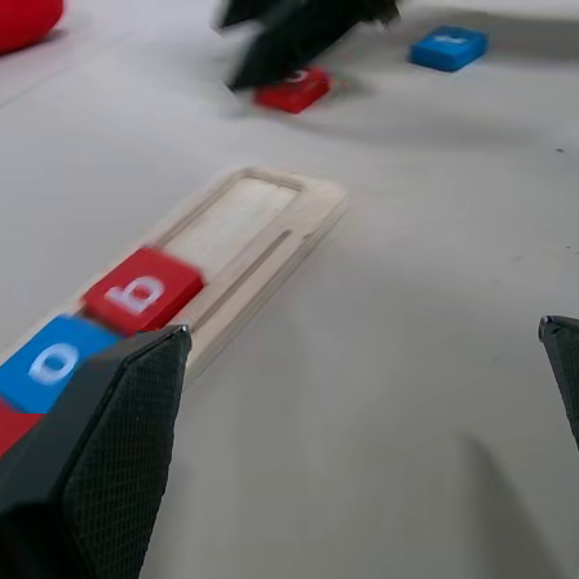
- How much length does the loose red block have?
- Somewhere around 0.037 m.
